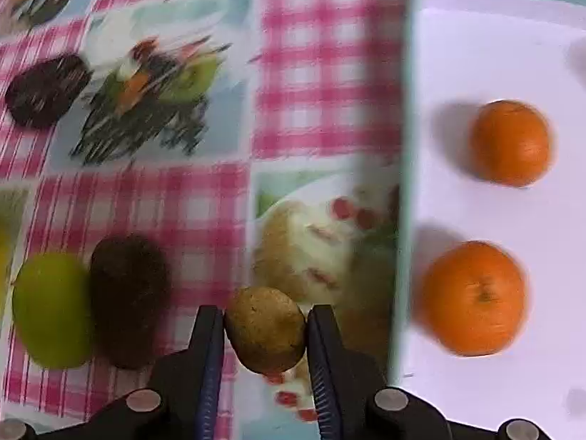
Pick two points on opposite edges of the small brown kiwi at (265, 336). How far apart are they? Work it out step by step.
Actual span ≈ 2.6 cm
Edge pixels: (265, 286), (265, 376)
Span in the image = 376 - 286 = 90 px
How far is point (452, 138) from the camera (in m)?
0.17
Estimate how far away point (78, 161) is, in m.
0.22
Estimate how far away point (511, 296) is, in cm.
11.9
